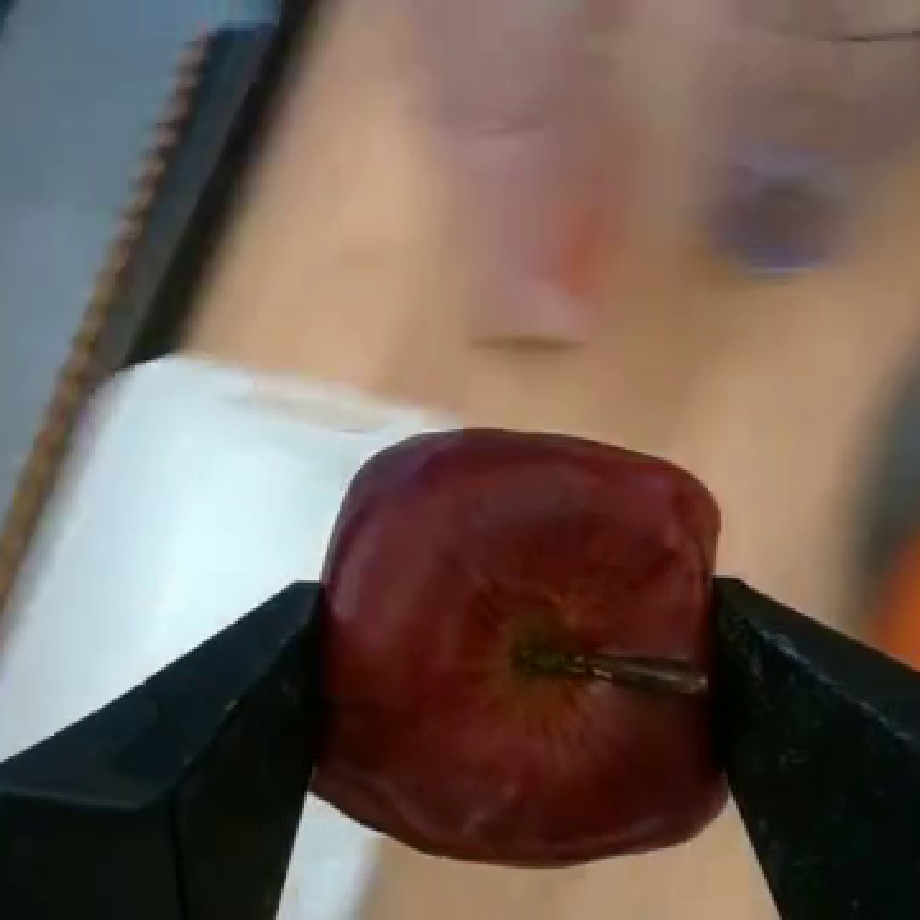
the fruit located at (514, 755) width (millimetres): 44
